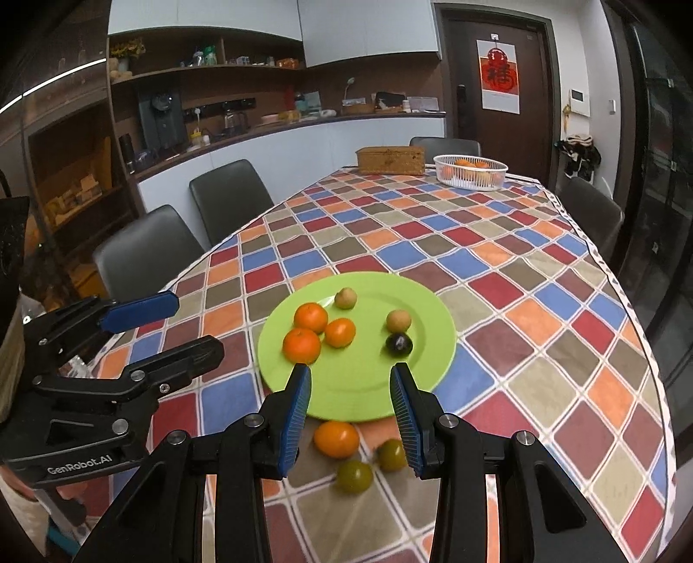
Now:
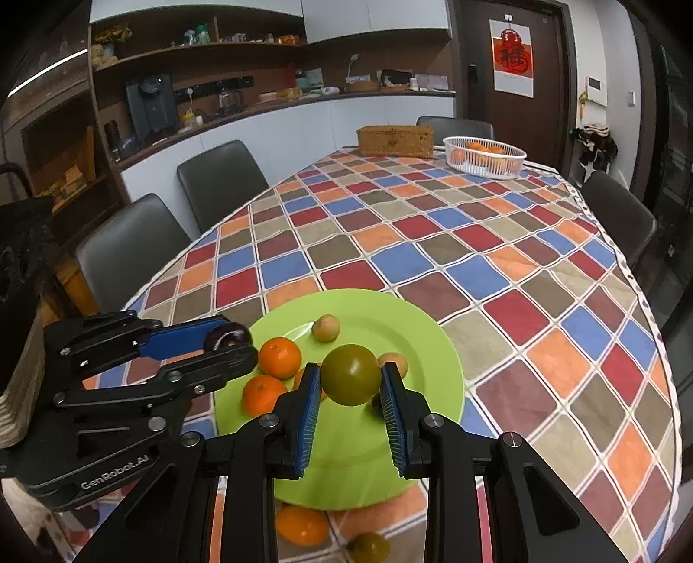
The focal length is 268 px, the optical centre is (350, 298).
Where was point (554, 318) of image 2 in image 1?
[527, 291]
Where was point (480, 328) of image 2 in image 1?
[466, 298]
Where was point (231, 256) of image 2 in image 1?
[254, 255]
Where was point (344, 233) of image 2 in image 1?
[351, 236]
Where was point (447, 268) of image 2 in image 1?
[438, 258]
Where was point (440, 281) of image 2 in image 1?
[432, 267]
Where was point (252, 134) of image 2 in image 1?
[257, 154]
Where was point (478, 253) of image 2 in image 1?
[463, 247]
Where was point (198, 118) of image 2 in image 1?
[205, 137]
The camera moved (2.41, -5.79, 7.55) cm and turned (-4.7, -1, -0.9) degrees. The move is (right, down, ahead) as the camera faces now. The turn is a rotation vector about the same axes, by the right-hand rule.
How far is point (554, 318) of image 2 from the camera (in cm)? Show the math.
In image 1: (527, 291)
Lens distortion: too large to triangulate
Depth ≈ 25.6 cm
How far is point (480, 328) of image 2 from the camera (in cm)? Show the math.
In image 1: (466, 298)
Lens distortion: too large to triangulate
Depth ≈ 26.3 cm
